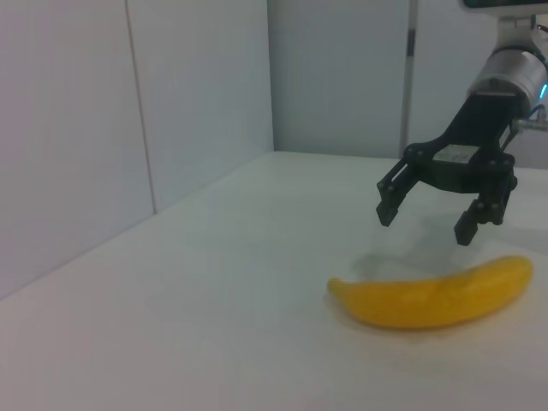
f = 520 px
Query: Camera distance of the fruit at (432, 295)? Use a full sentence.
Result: The fruit at (432, 295) has a depth from the camera of 39.9 cm.
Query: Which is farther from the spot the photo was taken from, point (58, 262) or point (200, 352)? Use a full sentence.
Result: When point (58, 262) and point (200, 352) are compared by camera distance, the farther is point (58, 262).
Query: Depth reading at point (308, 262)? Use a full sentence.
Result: Relative to the camera, point (308, 262) sits at a depth of 51.7 cm.
